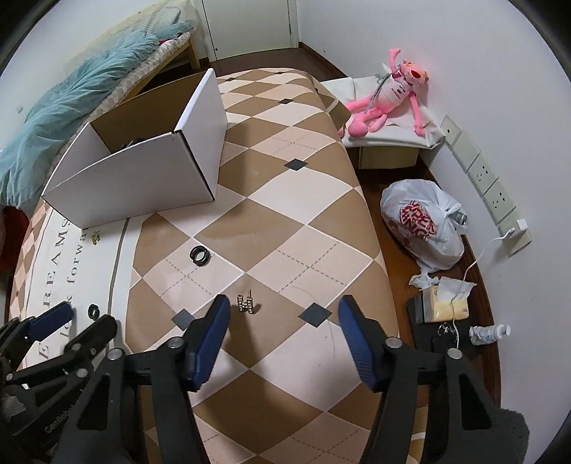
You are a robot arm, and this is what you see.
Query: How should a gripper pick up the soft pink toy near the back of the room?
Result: Gently, around its body
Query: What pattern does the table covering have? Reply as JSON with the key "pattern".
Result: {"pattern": "diamond checks"}
Query: Need the farther of the pink plush toy at (389, 96) and the plastic bag at (425, 228) from the camera.
Result: The pink plush toy.
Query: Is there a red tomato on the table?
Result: No, there is no red tomato on the table.
Query: Point (231, 300) is how far from the camera (cm)?
Result: Approximately 13.1 cm.
Query: What's the range from the camera to point (172, 110) (cm)?
Result: Approximately 18.7 cm.
Query: Give me the range from the camera to the point at (446, 303). Measure in cm.
Result: Approximately 42.5 cm.
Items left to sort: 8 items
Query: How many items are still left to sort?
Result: 8 items
